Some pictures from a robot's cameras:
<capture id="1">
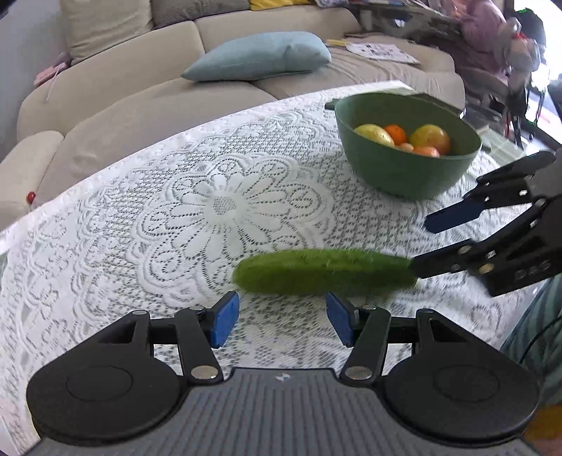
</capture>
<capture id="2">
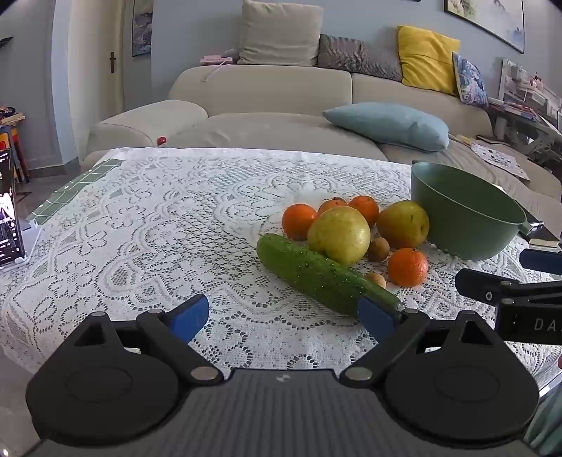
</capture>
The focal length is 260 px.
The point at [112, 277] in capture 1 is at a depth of 25.3 centimetres.
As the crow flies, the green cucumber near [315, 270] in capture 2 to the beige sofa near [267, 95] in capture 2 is 124.2 centimetres.
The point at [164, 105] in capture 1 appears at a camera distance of 61.0 centimetres.
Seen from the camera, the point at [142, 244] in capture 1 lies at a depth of 28.3 centimetres.
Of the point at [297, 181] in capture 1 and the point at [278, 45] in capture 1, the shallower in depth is the point at [297, 181] in capture 1.
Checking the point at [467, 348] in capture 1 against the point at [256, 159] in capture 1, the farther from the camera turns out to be the point at [256, 159] in capture 1.
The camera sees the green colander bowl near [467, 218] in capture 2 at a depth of 24.5 centimetres.
